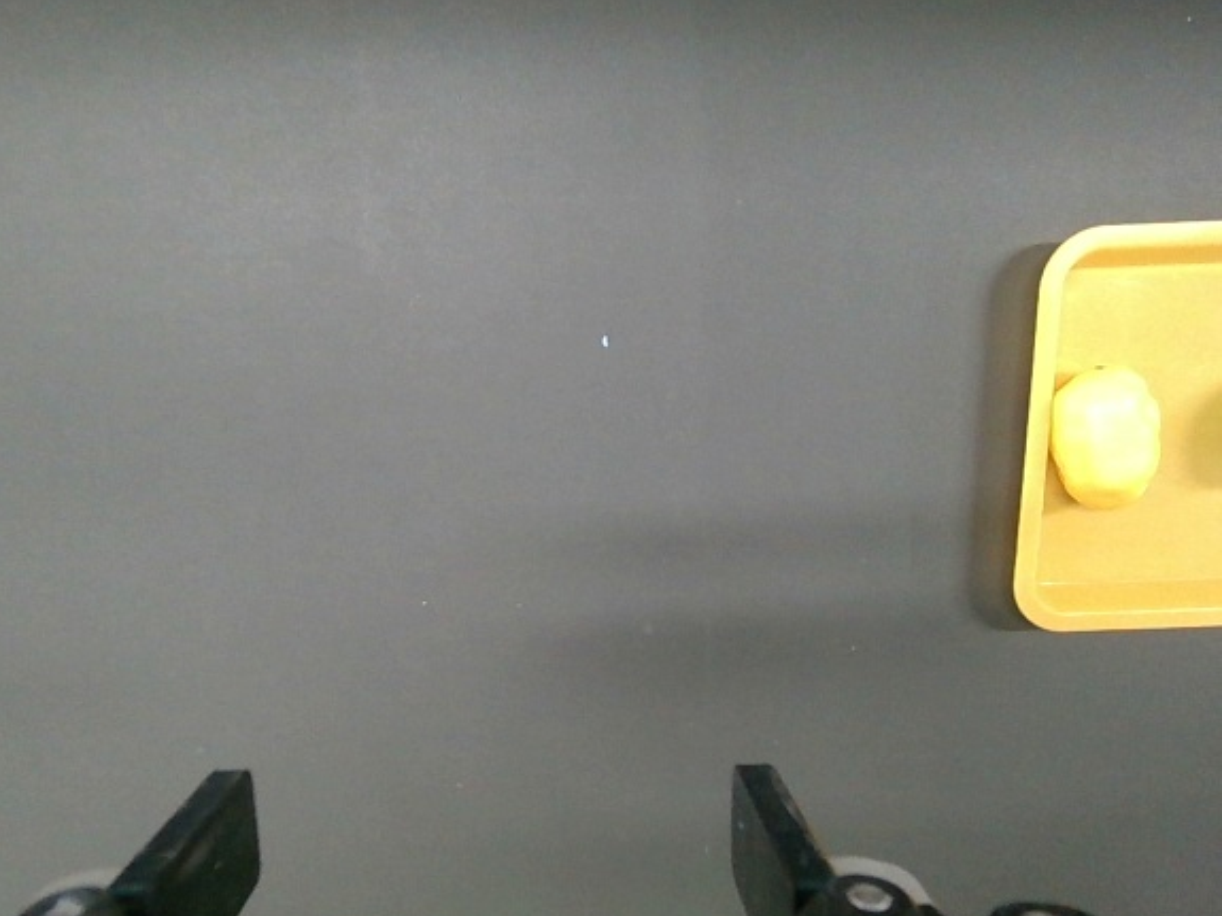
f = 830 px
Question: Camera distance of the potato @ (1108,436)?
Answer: The depth is 19.6in.

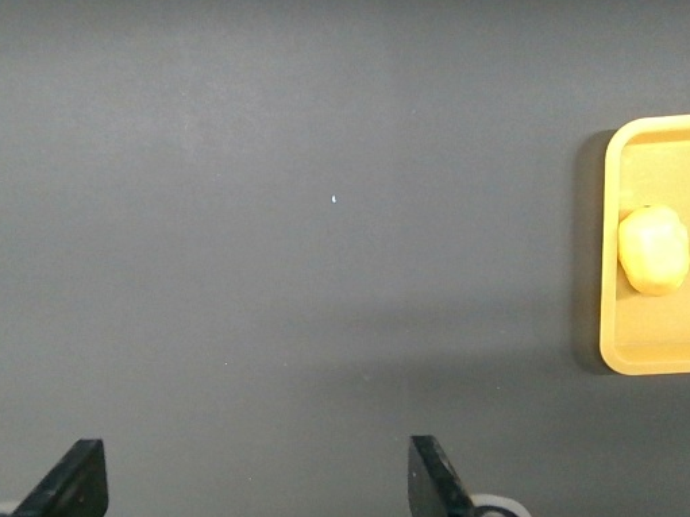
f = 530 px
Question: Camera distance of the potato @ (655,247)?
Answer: The depth is 19.6in.

